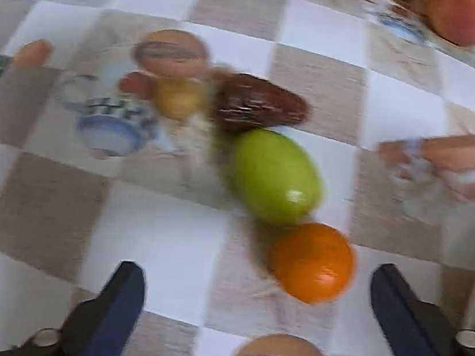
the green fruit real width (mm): 40
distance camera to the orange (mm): 150
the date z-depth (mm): 183
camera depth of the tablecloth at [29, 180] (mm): 173
